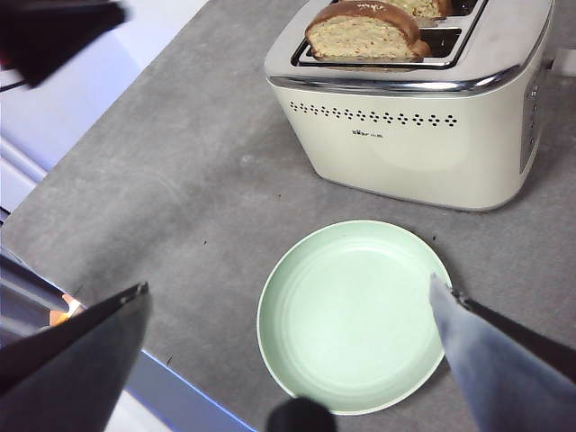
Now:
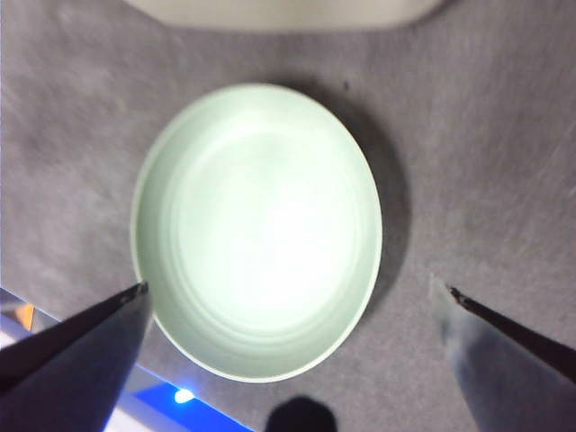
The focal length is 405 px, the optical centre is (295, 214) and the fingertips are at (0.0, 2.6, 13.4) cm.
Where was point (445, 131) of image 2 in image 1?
[497, 276]
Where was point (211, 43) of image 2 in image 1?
[346, 196]
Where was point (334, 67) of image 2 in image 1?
[427, 226]
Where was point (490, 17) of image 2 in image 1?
[529, 220]
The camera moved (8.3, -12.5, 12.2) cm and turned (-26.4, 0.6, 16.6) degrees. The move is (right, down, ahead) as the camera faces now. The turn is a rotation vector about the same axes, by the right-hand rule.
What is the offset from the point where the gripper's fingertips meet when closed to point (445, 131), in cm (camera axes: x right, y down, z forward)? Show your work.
Same point in image 1: (497, 276)
Lens distortion: small
Without the rotation = (497, 276) rotated by (26.4, -0.6, -16.6) degrees = (488, 22)
Parallax in y = 22 - 131 = -109 px
Pixels from centre = 22 - 214 = -192 px
Depth = (focal length * move down - pixels from centre * move ahead) / parallax = (405 * (-12.5) - (-192) * 12.2) / (-109) = (-5062.5 - (-2342.4)) / (-109) = -2720.1 / (-109) = 25.0 cm
Right of the camera = (x - centre x) * depth / focal length = (445 - 295) * 25.0 / 405 = 9.3 cm
Down from the camera = (y - centre y) * depth / focal length = (131 - 214) * 25.0 / 405 = -5.1 cm
From the fingertips = (right, down, depth) - fingertips = (9.3, -5.1, 25.0) - (0.0, 2.6, 13.4) = (9.3, -7.7, 11.6) cm
Between the fingers? no
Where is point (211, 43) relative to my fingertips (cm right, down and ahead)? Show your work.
Same point in image 1: (346, 196)
Lens distortion: small
Without the rotation = (346, 196) rotated by (26.4, -0.6, -16.6) degrees = (311, -23)
Parallax in x = 311 - 211 = 100 px
Pixels from centre = 311 - 295 = 16 px
Depth = (focal length * move right - pixels from centre * move ahead) / parallax = (405 * 8.3 - 16 * 12.2) / 100 = (3361.5 - 195.2) / 100 = 3166.3 / 100 = 31.7 cm
Right of the camera = (x - centre x) * depth / focal length = (211 - 295) * 31.7 / 405 = -6.6 cm
Down from the camera = (y - centre y) * depth / focal length = (43 - 214) * 31.7 / 405 = -13.4 cm
From the fingertips = (right, down, depth) - fingertips = (-6.6, -13.4, 31.7) - (0.0, 2.6, 13.4) = (-6.6, -16.0, 18.3) cm
Between the fingers? no
